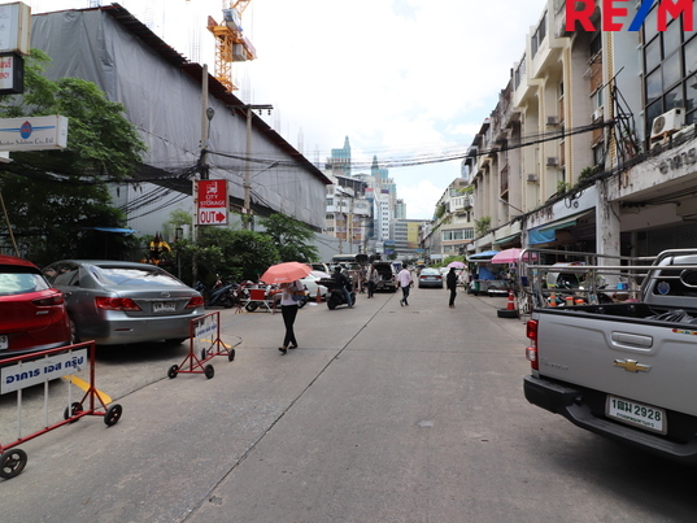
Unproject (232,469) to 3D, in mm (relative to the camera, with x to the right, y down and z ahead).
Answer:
(-888, 1603, 3485)

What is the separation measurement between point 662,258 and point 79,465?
5.92m

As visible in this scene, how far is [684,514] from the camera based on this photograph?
9.07 feet

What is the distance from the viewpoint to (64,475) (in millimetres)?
3435

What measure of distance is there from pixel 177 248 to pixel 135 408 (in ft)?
44.1

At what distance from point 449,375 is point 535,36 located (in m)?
24.6

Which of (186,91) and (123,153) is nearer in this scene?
(123,153)

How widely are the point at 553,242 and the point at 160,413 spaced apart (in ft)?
64.5

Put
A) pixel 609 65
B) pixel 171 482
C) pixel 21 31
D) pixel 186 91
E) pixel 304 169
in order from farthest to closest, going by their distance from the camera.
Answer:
pixel 304 169, pixel 186 91, pixel 609 65, pixel 21 31, pixel 171 482

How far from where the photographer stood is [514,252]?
1725 cm

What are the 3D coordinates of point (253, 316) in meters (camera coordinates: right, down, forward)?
(-3.04, 1.76, 14.49)

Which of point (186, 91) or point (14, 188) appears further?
point (186, 91)

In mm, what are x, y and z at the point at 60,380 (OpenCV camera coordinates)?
(-3861, 1602, 6139)

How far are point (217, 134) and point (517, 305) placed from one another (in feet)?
82.3

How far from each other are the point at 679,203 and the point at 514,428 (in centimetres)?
1292

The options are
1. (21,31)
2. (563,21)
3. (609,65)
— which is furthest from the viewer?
(563,21)

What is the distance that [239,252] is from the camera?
19658 mm

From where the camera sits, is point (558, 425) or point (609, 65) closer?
point (558, 425)

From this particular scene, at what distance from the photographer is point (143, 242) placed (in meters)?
20.7

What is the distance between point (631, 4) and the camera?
1500 cm

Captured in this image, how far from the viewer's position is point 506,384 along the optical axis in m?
5.93

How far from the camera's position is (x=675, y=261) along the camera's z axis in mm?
4467

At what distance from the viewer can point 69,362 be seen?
4210mm
